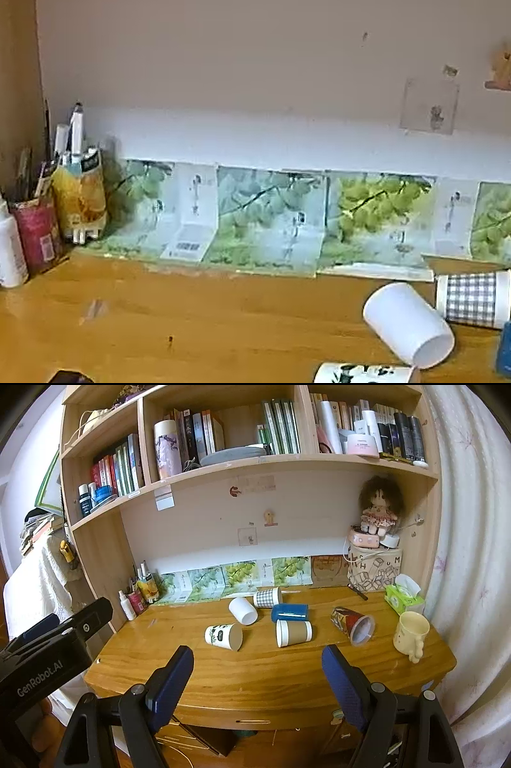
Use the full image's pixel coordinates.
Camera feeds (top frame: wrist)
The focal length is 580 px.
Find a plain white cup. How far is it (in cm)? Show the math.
Position in the image: (407, 325)
Opposite edges: (374, 291), (443, 361)
Size in pixels = √((443 − 374)² + (361 − 291)²) = 98 px
True size ≈ 10.4 cm
Distance = focal length × true size / size in pixels = 580 × 10.4 / 98 = 61.6 cm
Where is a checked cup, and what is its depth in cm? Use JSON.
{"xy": [474, 298], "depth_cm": 62.4}
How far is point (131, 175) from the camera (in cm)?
80.7
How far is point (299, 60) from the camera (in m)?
0.721
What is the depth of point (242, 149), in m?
0.779
